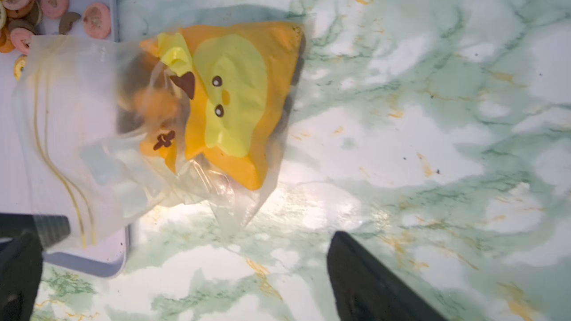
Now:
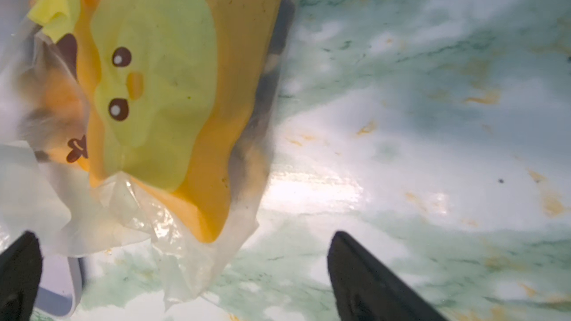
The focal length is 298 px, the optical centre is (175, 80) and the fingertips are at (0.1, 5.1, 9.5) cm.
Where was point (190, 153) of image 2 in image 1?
[251, 137]
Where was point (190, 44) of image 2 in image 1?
[253, 77]
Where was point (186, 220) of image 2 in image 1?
[244, 177]
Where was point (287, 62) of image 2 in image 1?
[297, 90]
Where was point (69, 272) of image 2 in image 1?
[123, 239]
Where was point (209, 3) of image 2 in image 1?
[262, 55]
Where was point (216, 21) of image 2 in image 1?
[266, 65]
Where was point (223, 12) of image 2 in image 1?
[270, 61]
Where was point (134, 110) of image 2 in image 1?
[226, 111]
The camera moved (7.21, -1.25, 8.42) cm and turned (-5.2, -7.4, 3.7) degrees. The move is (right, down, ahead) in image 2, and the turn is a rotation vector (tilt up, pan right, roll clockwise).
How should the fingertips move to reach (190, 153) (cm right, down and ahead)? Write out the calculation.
In image 1: (251, 137)
Lens distortion: small
Corrected for the turn = (251, 137) rotated by (5.2, 7.4, -3.7) degrees = (295, 105)
Disparity in x = 295 - 190 = 105 px
Pixels from centre = 295 - 175 = 120 px
Depth = (focal length * move right - pixels from centre * move ahead) / disparity = (298 * 7.21 - 120 * 8.42) / 105 = (2148.58 - 1010.4) / 105 = 1138.18 / 105 = 10.8 cm
Right of the camera ~ 0.5 cm
Down from the camera ~ 2.5 cm
Offset = (right, down, depth) - fingertips = (0.5, 2.5, 10.8) - (0.1, 5.1, 9.5) = (0.4, -2.6, 1.3) cm
Is that point where the fingertips would close? no
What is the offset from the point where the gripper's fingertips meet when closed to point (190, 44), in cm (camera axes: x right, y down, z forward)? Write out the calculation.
In image 1: (253, 77)
Lens distortion: small
Corrected for the turn = (253, 77) rotated by (5.2, 7.4, -3.7) degrees = (295, 43)
Disparity in x = 295 - 190 = 105 px
Pixels from centre = 295 - 175 = 120 px
Depth = (focal length * move right - pixels from centre * move ahead) / disparity = (298 * 7.21 - 120 * 8.42) / 105 = (2148.58 - 1010.4) / 105 = 1138.18 / 105 = 10.8 cm
Right of the camera = (x - centre x) * depth / focal length = (190 - 175) * 10.8 / 298 = 0.5 cm
Down from the camera = (y - centre y) * depth / focal length = (44 - 80) * 10.8 / 298 = -1.3 cm
Offset = (right, down, depth) - fingertips = (0.5, -1.3, 10.8) - (0.1, 5.1, 9.5) = (0.4, -6.4, 1.3) cm
Is that point where the fingertips would close? no
